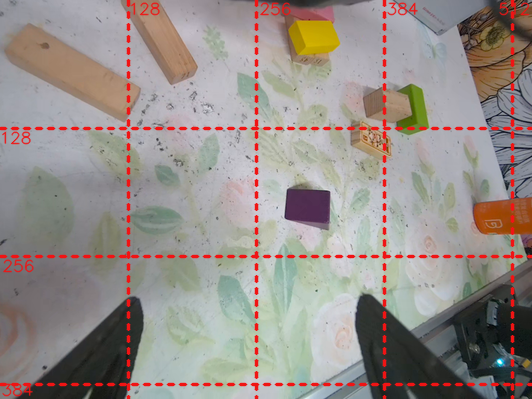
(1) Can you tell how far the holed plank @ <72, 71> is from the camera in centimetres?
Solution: approx. 16.8 centimeters
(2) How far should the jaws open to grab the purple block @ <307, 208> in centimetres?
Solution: approx. 4.2 centimeters
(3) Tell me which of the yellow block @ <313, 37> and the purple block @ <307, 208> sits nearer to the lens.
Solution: the purple block
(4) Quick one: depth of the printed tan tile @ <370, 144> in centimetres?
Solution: approx. 31.0 centimeters
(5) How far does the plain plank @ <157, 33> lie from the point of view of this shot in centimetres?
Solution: approx. 20.4 centimeters
